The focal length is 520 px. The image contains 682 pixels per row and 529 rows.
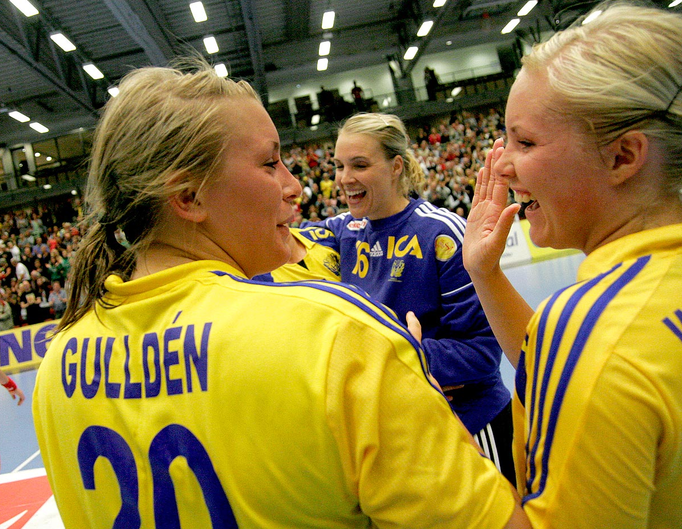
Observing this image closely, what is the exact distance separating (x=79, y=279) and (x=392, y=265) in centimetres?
142

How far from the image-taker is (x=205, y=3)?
611 inches

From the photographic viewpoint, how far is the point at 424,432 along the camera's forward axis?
32.9 inches

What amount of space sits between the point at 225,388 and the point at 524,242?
503 inches

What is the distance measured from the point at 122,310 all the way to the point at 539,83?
3.27 feet

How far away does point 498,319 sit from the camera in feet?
4.87

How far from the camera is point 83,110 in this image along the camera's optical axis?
22.1m

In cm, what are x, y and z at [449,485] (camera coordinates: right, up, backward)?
(17, -35, -82)

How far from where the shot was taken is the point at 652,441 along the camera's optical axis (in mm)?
832

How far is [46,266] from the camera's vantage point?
15161 millimetres

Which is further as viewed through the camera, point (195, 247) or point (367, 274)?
point (367, 274)

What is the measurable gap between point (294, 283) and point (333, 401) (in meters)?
0.24

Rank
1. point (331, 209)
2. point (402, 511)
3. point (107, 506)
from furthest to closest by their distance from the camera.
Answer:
point (331, 209)
point (107, 506)
point (402, 511)

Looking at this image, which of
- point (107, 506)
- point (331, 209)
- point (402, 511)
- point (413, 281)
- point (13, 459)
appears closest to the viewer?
point (402, 511)

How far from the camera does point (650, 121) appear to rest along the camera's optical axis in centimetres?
104

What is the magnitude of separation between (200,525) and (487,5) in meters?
21.4

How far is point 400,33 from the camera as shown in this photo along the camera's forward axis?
21911mm

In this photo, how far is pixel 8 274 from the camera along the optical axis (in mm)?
15455

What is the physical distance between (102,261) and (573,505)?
3.54ft

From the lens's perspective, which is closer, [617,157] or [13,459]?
[617,157]

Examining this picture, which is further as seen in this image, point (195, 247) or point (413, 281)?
point (413, 281)

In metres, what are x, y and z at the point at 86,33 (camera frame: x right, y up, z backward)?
(-7.60, 6.90, -15.76)

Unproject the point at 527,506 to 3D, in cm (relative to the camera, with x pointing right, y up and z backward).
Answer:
(34, -44, -94)
